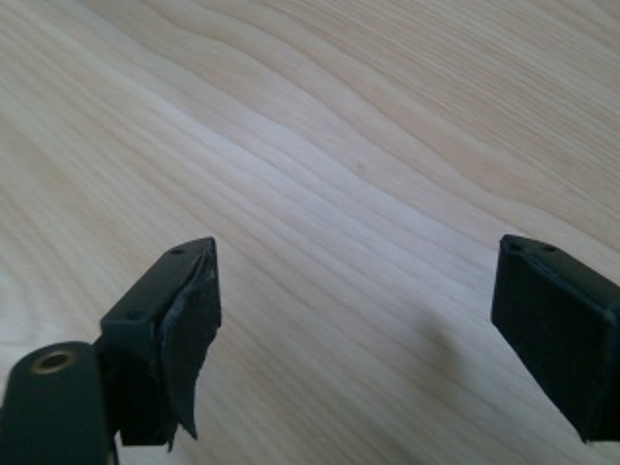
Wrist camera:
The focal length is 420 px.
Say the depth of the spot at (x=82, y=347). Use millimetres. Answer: 66 millimetres
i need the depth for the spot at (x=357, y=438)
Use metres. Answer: 0.110 metres
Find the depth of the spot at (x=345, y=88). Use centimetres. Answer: 15.7 centimetres
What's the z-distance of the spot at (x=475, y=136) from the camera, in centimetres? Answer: 14.8 centimetres
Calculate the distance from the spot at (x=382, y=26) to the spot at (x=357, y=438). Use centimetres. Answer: 15.2 centimetres
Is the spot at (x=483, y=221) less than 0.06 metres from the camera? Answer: no
